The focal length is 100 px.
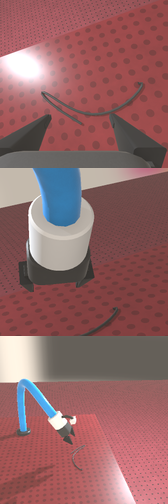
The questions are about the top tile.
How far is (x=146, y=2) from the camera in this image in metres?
1.20

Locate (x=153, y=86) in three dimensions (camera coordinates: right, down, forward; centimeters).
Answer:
(14.3, 0.4, 20.2)

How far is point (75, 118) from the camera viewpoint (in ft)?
0.69

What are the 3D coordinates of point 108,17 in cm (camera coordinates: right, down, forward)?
(30.5, -83.3, 123.7)

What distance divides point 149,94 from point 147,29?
15.8 cm

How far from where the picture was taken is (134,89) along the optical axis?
206mm

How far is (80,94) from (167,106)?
0.17 m

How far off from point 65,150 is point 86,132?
0.05 meters

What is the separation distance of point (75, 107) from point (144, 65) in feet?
0.58

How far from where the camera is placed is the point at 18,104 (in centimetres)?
24.2

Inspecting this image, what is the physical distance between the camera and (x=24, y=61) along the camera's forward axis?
273 millimetres

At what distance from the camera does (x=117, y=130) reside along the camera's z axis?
3.30 inches

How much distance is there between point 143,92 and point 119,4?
4.957ft

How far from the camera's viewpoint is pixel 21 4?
1.58m

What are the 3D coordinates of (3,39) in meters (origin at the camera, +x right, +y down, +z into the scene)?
(-1.158, -0.638, 1.439)

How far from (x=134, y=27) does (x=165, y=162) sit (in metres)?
0.29

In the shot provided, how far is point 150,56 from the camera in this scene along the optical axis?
21.9cm

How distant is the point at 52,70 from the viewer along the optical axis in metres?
0.25
